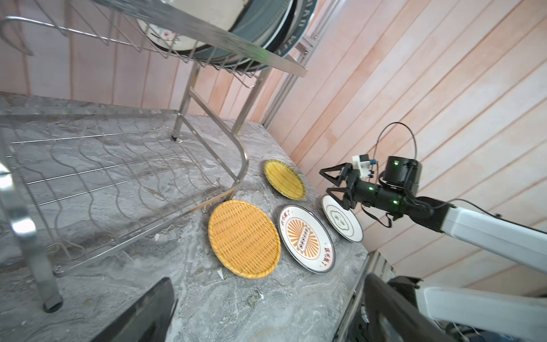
If I flick the steel dish rack seen at (109, 179) sideways toward whichever left-or-right border of the image is farthest, does it go left or right?
Answer: Right
Would the steel dish rack seen at (109, 179) be right of centre in a horizontally flipped copy of this image?
Answer: Yes
